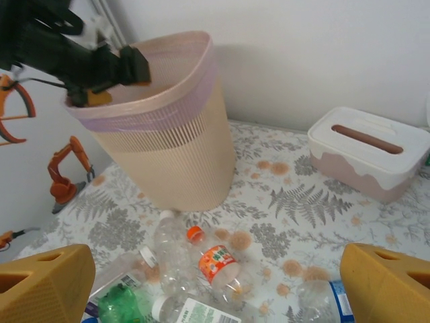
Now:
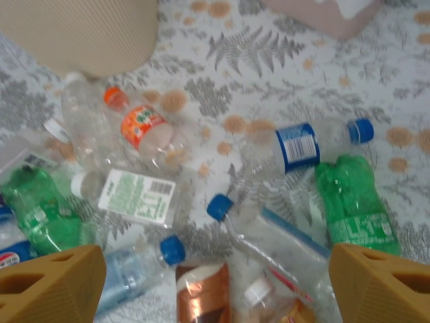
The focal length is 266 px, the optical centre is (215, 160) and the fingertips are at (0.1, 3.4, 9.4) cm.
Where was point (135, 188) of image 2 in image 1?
[206, 319]
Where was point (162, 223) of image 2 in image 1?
out of view
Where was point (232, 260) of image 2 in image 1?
out of view
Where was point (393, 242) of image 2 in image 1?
out of view
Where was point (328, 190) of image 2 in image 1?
out of view
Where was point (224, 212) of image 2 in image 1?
out of view
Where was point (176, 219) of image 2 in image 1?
out of view
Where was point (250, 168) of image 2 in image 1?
[308, 316]
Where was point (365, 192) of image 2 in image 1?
out of view
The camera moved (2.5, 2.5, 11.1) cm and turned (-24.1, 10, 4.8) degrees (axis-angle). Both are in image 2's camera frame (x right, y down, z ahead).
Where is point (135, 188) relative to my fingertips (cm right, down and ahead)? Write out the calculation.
Same point in image 1: (206, 319)
Lens distortion: small
Corrected for the turn = (206, 319) rotated by (24.1, -10, -4.8) degrees = (170, 195)
Disparity in x = 170 - 135 = 35 px
Pixels from centre = 170 - 215 = -45 px
Depth = (focal length * move right - pixels from centre * move ahead) / disparity = (266 * 2.5 - (-45) * 11.1) / 35 = (665 - (-499.5)) / 35 = 1164.5 / 35 = 33.3 cm
Right of the camera = (x - centre x) * depth / focal length = (135 - 215) * 33.3 / 266 = -10.0 cm
Down from the camera = (y - centre y) * depth / focal length = (188 - 160) * 33.3 / 266 = 3.5 cm
Offset = (right, down, depth) - fingertips = (-10.0, 3.5, 33.3) - (0.1, 3.4, 9.4) = (-10.1, 0.1, 23.9) cm
Between the fingers? no
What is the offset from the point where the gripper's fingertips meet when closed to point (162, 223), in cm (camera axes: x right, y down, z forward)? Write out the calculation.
Same point in image 1: out of view, so can't triangulate
Estimated depth ≈ 30.9 cm
Right of the camera = (x - centre x) * depth / focal length = (162 - 215) * 30.9 / 266 = -6.2 cm
Down from the camera = (y - centre y) * depth / focal length = (223 - 160) * 30.9 / 266 = 7.3 cm
Offset = (right, down, depth) - fingertips = (-6.2, 7.3, 30.9) - (0.1, 3.4, 9.4) = (-6.3, 3.9, 21.5) cm
Between the fingers? no
